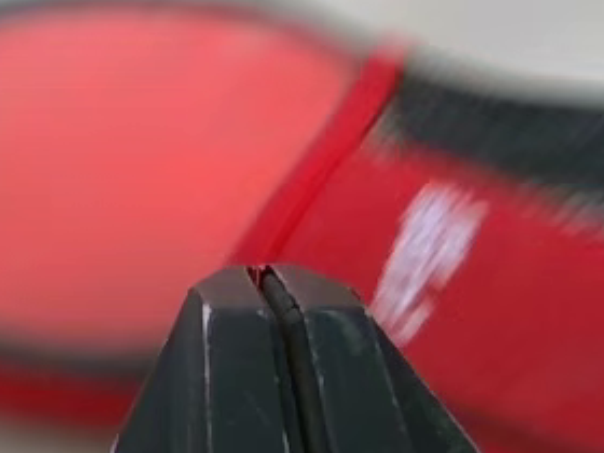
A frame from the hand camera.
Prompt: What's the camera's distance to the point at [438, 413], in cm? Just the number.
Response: 7.2

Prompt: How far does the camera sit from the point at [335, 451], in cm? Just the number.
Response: 6.5

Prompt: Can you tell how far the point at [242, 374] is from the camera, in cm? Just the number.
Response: 6.9

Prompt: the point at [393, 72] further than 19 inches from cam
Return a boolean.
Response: false

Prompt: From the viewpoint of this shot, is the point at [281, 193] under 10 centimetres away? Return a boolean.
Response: false

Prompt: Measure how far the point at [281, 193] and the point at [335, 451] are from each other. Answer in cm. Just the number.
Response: 13.2

